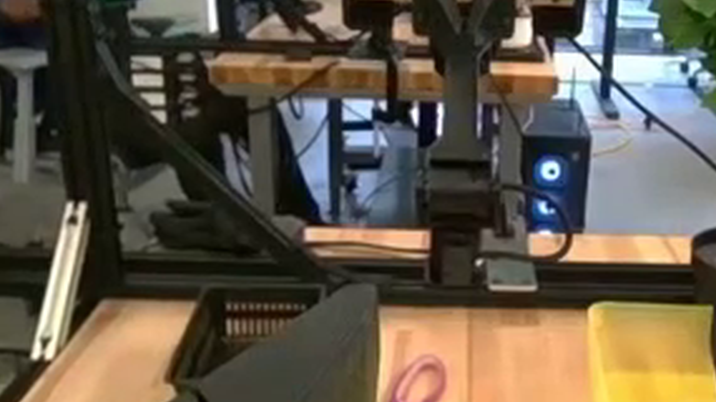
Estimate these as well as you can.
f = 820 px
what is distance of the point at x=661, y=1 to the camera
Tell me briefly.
Approximately 59.3cm.
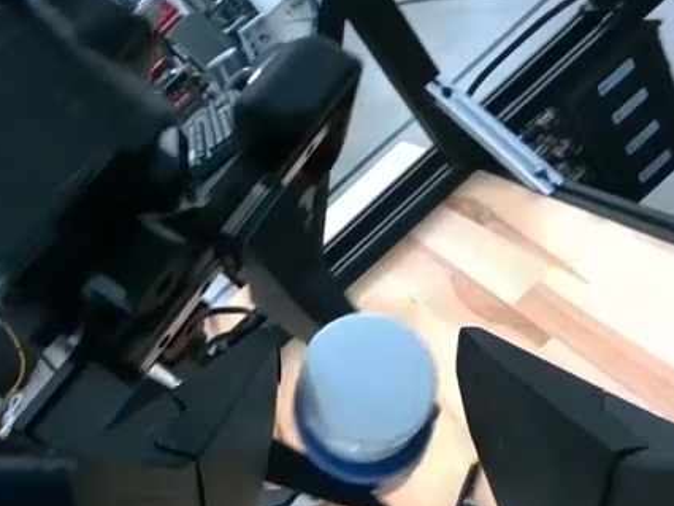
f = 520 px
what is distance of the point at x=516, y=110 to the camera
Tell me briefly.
Approximately 52.5cm.
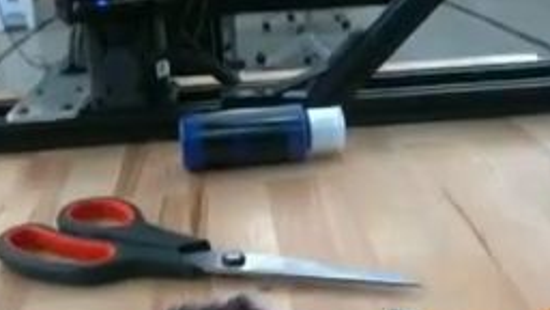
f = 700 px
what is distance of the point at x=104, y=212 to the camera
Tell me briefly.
Approximately 35.6cm.
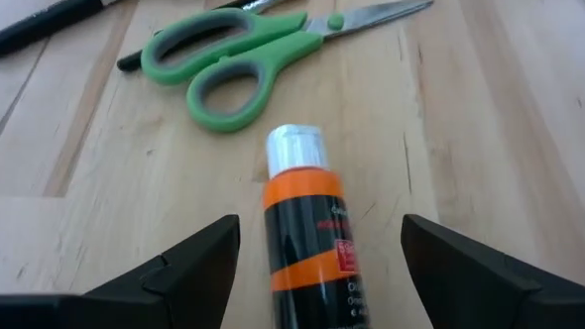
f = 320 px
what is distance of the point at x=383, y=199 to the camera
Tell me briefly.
Approximately 15.3cm.
